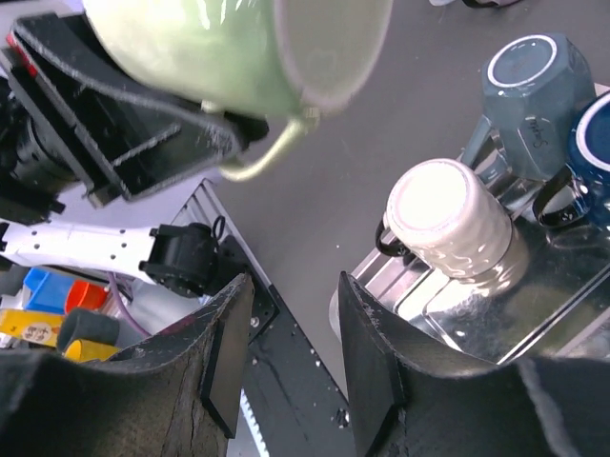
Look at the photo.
When the grey-blue mug near (538, 85) is dragged toward the photo's centre, which side of it trails, right or left?

Right.

Calling sorted(objects, key=lambda o: o.y) on pixel coordinates with y pointing down, which is first, the grey-blue mug near (538, 85) or the dark blue mug near (585, 173)?

The grey-blue mug.

Would you need to subtract from the dark blue mug near (585, 173)'s x-coordinate to reach the centre's x?

Yes.

